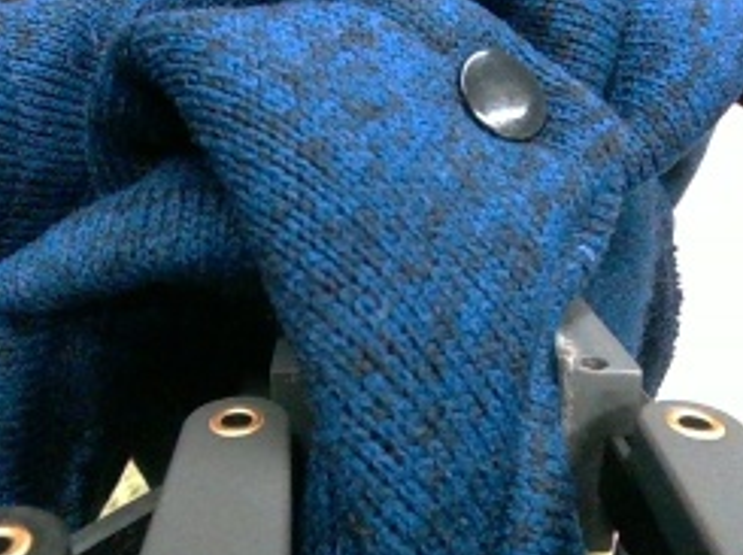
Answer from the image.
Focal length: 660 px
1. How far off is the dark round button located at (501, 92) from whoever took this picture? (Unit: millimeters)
72mm.
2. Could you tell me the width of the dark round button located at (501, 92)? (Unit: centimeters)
1cm.
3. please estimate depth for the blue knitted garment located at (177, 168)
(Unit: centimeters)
8cm.
